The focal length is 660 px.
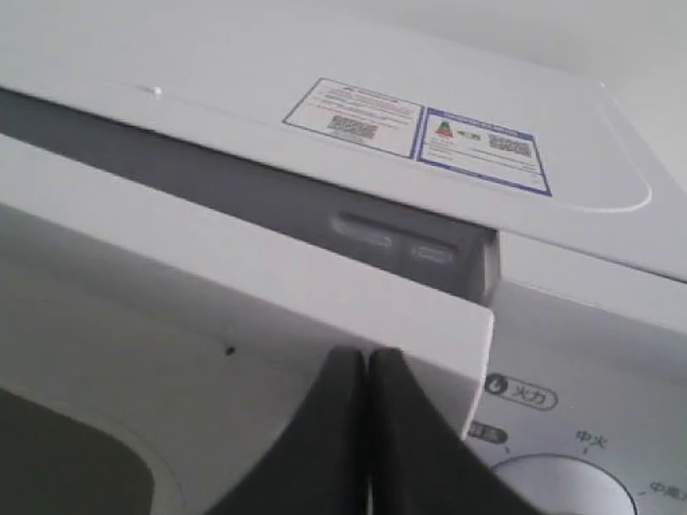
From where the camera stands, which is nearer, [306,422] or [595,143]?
[306,422]

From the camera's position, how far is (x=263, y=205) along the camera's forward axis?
0.19m

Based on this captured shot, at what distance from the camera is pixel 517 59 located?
1.446 feet

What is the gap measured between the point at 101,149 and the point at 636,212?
168 millimetres

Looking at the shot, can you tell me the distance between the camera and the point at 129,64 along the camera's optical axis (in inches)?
9.11

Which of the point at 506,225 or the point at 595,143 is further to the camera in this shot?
the point at 595,143

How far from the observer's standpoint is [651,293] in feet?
0.56

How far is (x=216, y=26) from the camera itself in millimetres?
308

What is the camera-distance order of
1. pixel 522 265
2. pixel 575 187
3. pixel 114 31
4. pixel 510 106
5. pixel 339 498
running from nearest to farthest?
pixel 339 498, pixel 522 265, pixel 575 187, pixel 114 31, pixel 510 106

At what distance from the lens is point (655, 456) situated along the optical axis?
0.17 metres

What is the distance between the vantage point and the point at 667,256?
0.623ft

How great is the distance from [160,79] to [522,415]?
0.16m

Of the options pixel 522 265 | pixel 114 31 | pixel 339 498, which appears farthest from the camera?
pixel 114 31

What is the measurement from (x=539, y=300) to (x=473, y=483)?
92 millimetres

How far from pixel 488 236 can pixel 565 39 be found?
305mm

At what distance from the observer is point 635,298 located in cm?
16.5

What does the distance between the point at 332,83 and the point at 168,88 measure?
7.5cm

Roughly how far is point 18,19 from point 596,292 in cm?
22.5

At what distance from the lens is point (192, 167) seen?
188mm

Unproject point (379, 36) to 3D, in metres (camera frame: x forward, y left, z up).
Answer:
(0.386, -0.021, 0.131)

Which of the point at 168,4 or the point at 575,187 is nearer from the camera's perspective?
the point at 575,187

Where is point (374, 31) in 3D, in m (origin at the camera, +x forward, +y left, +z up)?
(0.395, -0.019, 0.138)

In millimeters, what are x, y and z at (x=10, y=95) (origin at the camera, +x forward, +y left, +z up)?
(192, 96, 47)
